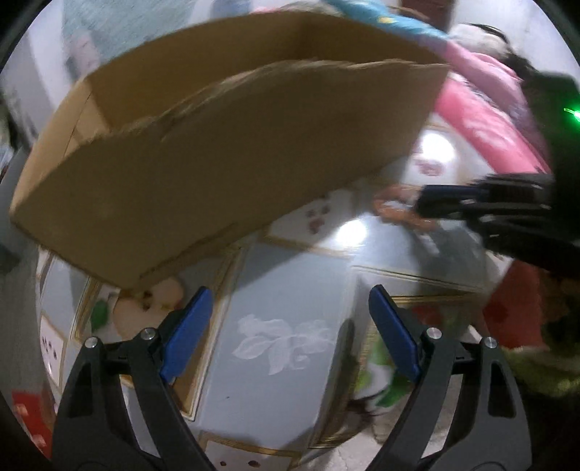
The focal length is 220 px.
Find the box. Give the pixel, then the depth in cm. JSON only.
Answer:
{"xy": [218, 156], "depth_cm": 7.8}

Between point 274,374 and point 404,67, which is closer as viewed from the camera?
point 404,67

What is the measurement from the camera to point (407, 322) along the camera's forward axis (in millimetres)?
77

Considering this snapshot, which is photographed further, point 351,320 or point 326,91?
point 351,320

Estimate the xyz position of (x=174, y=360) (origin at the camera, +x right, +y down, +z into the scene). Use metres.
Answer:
(-0.045, 0.049, 0.065)

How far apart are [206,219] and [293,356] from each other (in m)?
0.092

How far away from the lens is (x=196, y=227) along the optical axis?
10.9 cm

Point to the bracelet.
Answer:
(393,208)

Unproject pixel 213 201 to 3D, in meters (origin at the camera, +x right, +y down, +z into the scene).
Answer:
(-0.037, -0.014, 0.099)

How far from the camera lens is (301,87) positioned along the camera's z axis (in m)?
0.070

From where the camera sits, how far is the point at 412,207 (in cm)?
17.0

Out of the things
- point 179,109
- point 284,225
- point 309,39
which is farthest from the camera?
point 309,39

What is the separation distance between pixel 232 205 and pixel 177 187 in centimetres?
3.7

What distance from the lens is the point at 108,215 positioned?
6.5cm

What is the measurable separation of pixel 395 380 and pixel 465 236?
0.141 m

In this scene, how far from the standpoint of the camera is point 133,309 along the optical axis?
0.396 ft

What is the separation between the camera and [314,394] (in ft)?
0.345

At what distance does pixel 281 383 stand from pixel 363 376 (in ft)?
0.164

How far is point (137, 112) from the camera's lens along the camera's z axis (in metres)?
0.187
